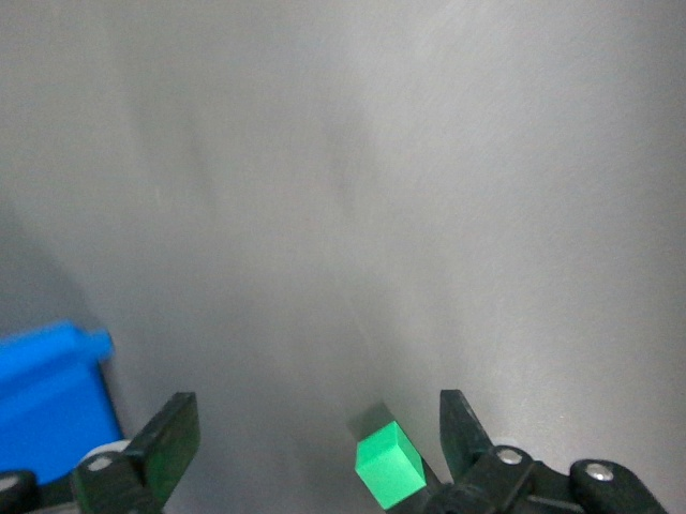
1. Of the surface at (660, 60) and the surface at (480, 444), which has the smaller depth?
a. the surface at (660, 60) b. the surface at (480, 444)
b
2. Camera distance of the surface at (236, 109)?
a. 56.3 centimetres b. 29.0 centimetres
b
3. Tell me how far into the scene the surface at (511, 435) sits, measured from the camera.
a. 58.9 centimetres b. 29.5 centimetres c. 14.8 centimetres
b
